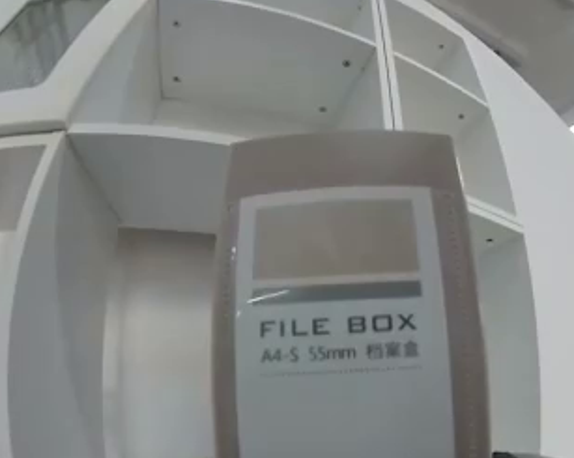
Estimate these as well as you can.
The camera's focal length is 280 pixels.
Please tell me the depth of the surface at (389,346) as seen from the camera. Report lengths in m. Roughly 0.064 metres.
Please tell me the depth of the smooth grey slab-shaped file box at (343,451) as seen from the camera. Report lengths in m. Roughly 0.056 metres.
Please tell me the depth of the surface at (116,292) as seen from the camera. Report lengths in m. Roughly 0.487 metres.
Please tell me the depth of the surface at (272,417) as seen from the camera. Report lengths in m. Roughly 0.065 metres.
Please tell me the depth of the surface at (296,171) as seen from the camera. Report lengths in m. Roughly 0.095 metres.
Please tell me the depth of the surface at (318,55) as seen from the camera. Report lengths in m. Roughly 0.531 metres.
